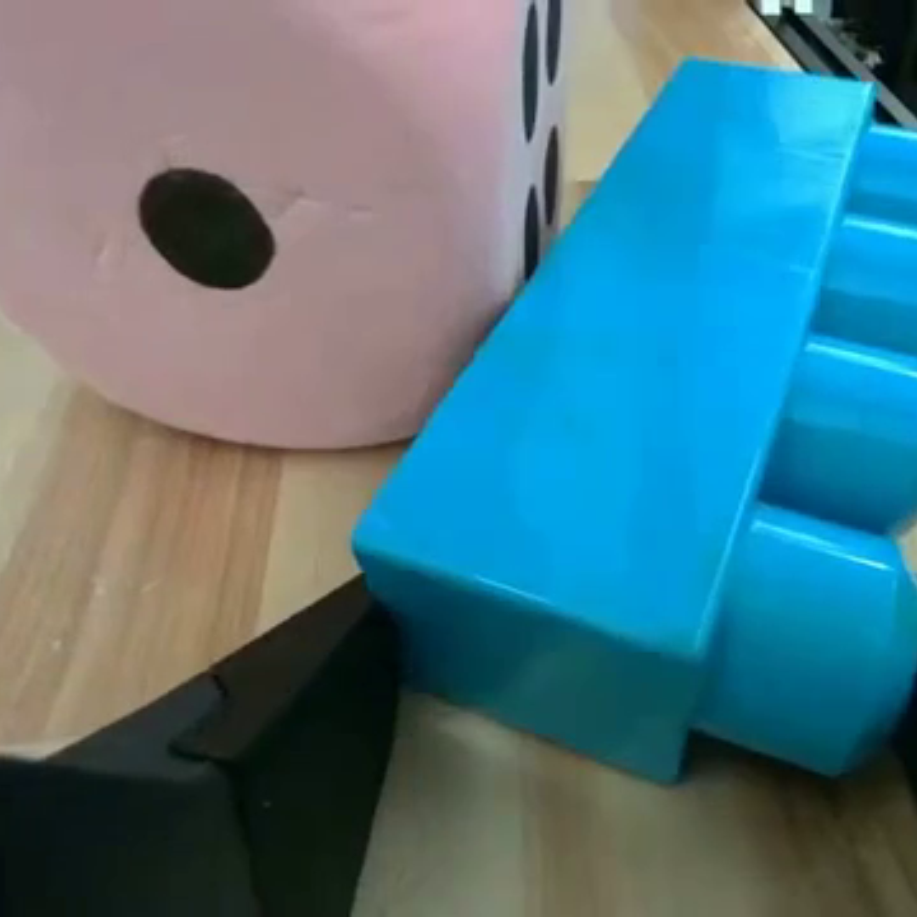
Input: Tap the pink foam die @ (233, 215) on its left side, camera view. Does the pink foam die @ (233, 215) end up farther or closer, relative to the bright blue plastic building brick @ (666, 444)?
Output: closer
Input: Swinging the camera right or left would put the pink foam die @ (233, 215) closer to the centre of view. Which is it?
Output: left
